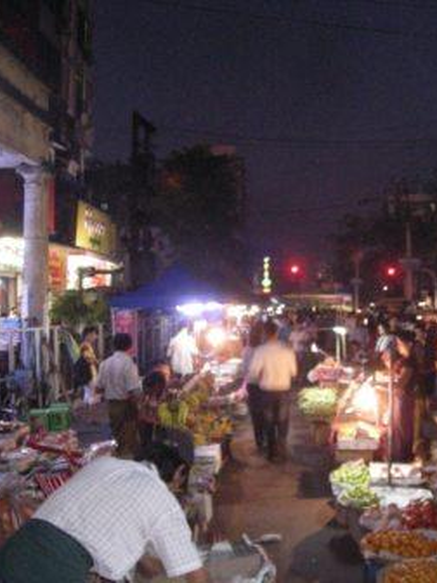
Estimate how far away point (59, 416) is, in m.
9.84
